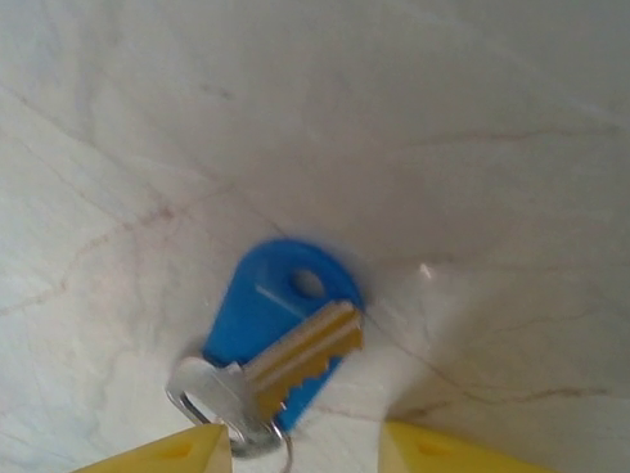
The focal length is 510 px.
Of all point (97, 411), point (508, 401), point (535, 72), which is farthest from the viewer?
point (97, 411)

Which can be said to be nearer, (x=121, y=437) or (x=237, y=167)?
(x=237, y=167)

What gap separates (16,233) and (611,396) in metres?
0.106

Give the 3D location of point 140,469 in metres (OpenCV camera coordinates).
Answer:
(-0.025, 0.034, 0.071)

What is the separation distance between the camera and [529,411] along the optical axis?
78 mm

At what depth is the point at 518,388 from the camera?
0.076 meters

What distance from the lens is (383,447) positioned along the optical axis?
86 mm

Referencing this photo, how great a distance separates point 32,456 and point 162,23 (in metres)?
0.148

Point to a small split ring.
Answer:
(264,469)

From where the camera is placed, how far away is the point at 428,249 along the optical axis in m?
0.069

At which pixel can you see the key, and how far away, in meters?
(304, 354), 0.080 meters

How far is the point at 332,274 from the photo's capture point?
7.5 cm

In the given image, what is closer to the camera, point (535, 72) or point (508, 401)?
point (535, 72)

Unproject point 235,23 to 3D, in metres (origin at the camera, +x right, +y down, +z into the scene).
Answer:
(-0.010, -0.026, 0.062)

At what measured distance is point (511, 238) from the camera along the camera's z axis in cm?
6.4

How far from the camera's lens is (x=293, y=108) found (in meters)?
0.065

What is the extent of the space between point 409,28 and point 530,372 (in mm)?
51

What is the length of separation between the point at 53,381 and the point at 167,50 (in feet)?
0.310

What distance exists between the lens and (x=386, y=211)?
6.8 centimetres
